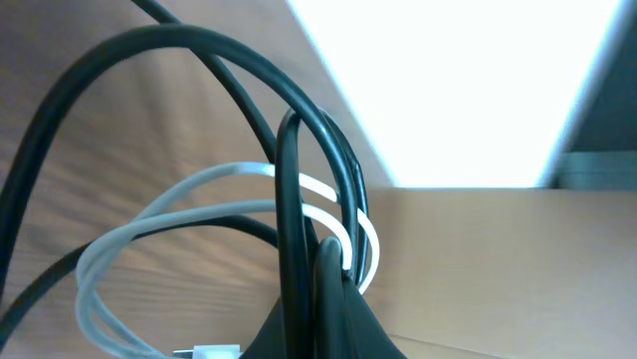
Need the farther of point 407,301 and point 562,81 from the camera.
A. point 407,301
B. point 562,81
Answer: A. point 407,301
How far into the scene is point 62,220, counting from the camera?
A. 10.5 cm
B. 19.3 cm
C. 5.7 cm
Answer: B. 19.3 cm
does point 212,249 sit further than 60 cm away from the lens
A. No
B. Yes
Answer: A. No
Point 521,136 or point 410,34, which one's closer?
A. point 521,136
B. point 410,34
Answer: B. point 410,34
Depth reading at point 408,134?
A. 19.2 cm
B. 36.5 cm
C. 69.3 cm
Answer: C. 69.3 cm
